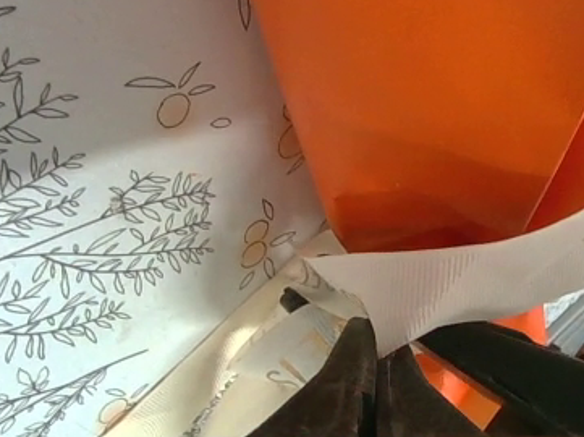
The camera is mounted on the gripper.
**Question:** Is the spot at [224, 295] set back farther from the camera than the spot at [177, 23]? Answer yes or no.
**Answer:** yes

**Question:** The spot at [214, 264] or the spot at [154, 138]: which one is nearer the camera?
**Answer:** the spot at [154, 138]

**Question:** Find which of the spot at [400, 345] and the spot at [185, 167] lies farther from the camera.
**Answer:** the spot at [185, 167]

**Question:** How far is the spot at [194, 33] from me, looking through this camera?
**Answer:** 141 millimeters

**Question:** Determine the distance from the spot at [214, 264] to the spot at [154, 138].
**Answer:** 47 millimeters

